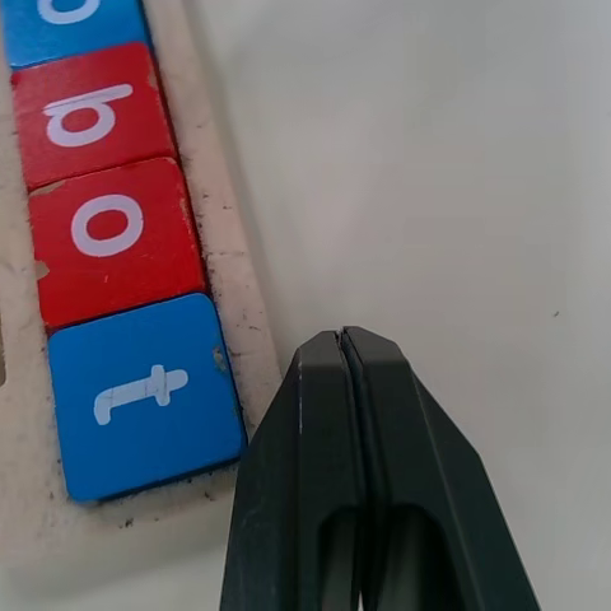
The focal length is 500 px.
### Tell me the width of the small blue square block located at x=148, y=410 in the real world. I need it in centimeters.
Approximately 3.3 centimetres.

### Can you tell how far the small blue square block located at x=148, y=410 is from the camera (centimeters)?
Approximately 8.9 centimetres.

